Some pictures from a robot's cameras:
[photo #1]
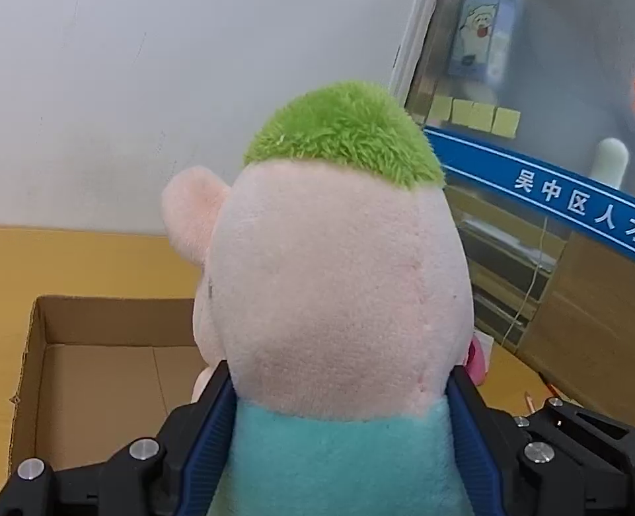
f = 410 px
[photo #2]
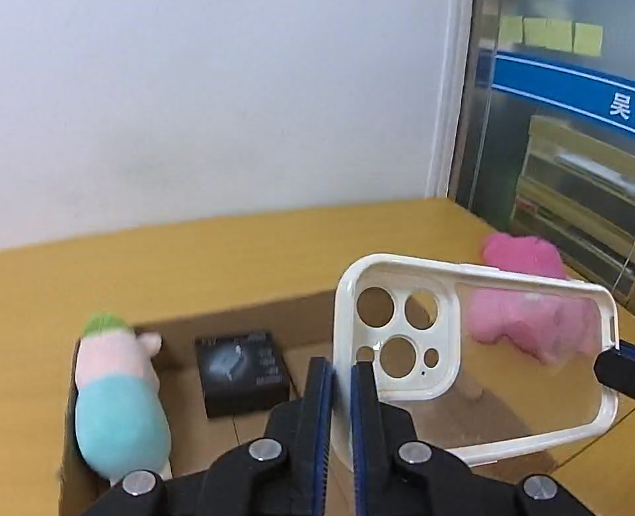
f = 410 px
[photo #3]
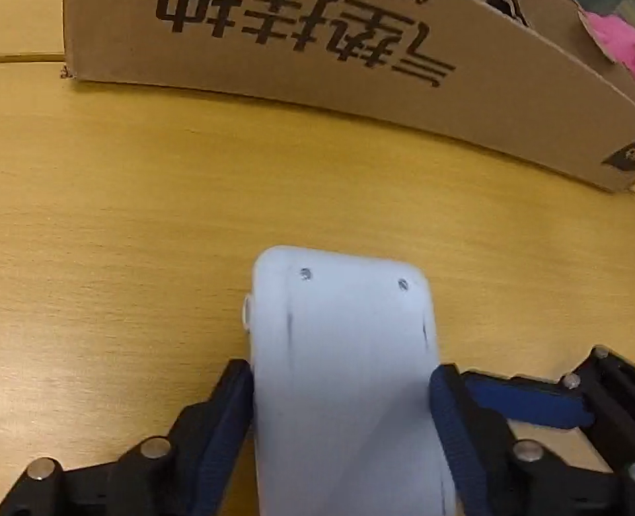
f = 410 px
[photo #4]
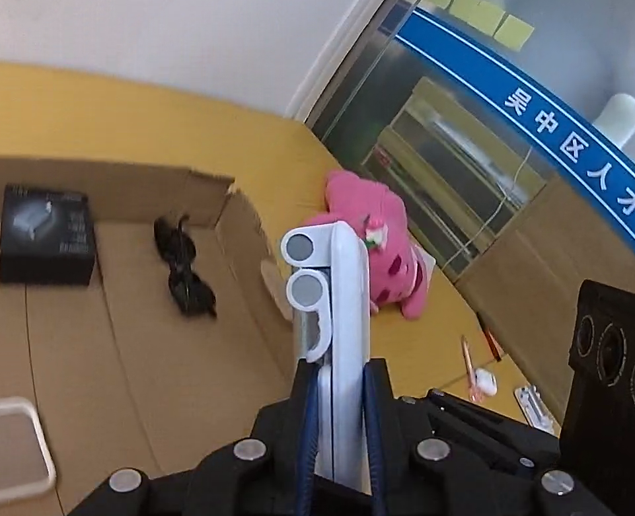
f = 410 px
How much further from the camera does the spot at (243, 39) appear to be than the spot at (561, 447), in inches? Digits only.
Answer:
26.2
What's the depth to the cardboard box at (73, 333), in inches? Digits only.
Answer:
12.4
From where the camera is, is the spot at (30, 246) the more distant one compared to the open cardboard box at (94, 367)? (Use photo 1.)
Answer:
Yes
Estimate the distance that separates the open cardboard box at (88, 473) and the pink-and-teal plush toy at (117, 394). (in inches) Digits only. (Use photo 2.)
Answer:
3.6
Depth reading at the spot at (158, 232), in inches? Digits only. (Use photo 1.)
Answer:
36.8
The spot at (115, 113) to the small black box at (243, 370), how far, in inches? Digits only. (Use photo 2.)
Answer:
23.4
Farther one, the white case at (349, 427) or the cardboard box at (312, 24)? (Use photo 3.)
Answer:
cardboard box
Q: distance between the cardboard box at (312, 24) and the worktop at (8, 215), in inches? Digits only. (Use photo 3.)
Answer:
5.1
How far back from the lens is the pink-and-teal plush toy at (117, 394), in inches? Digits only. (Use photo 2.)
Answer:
12.9
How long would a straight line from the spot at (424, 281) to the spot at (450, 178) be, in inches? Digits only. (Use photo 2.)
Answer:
39.5
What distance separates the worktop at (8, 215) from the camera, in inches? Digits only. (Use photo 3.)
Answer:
4.4
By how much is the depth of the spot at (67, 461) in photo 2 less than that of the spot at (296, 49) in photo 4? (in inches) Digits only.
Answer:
24.0
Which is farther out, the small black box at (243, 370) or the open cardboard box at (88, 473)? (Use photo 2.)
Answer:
small black box
